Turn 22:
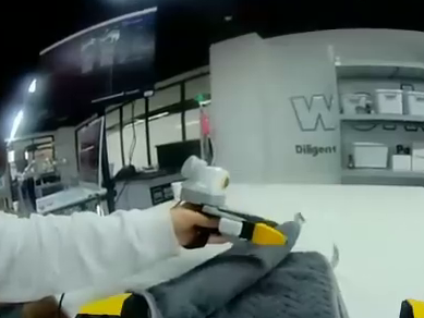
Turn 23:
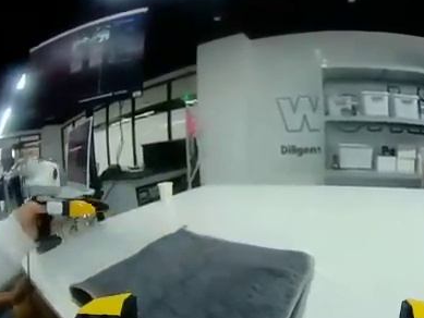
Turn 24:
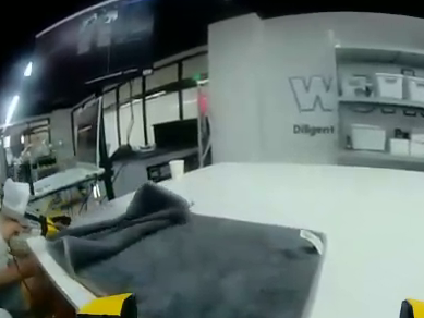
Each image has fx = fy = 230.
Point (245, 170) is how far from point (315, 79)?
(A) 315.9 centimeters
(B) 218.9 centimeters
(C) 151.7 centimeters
(B)

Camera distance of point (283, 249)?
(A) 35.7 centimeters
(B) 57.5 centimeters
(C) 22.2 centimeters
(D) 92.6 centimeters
(A)

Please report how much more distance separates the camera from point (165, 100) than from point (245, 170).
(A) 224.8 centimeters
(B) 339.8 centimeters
(B)

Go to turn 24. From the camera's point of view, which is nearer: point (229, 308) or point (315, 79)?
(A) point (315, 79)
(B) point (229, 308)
(B)

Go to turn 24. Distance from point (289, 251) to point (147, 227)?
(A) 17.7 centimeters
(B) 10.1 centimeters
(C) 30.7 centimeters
(C)

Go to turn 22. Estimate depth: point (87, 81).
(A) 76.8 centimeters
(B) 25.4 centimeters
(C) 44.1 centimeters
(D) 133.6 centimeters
(A)

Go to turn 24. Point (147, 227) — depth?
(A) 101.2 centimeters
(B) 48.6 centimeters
(B)

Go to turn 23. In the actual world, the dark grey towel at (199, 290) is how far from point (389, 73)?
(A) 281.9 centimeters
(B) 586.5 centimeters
(A)

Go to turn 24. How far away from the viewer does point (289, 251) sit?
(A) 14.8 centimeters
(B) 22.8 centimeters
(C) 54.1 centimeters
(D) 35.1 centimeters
(D)

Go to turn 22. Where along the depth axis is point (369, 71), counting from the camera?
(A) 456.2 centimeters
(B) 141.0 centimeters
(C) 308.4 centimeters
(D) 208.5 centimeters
(D)

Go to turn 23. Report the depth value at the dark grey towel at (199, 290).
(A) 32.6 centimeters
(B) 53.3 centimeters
(A)

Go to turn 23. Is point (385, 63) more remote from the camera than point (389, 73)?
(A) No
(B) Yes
(B)

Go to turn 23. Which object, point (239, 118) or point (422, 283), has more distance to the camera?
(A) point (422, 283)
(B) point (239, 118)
(B)

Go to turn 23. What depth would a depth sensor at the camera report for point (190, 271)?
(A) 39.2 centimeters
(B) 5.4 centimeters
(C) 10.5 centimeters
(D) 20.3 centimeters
(A)

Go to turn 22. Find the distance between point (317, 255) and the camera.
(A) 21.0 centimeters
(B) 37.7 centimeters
(B)

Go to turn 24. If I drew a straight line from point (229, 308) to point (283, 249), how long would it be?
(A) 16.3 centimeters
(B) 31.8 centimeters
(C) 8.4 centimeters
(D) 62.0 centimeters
(A)

